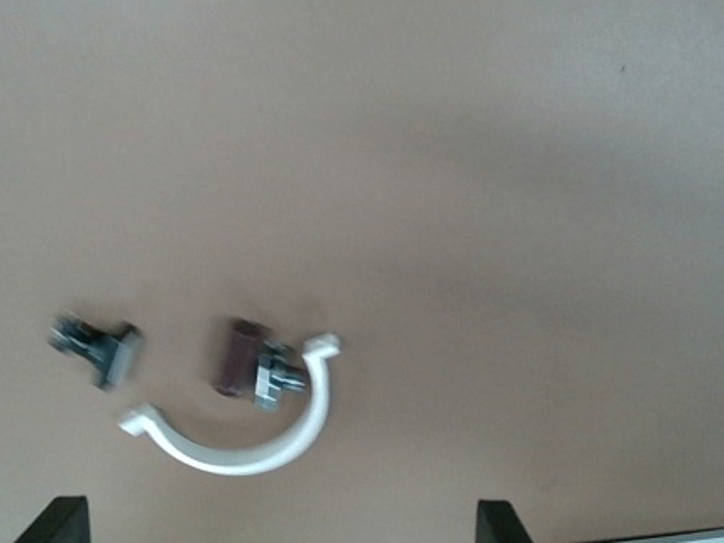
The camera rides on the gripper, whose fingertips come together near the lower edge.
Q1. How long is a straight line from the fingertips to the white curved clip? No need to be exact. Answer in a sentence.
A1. I estimate 42 cm.

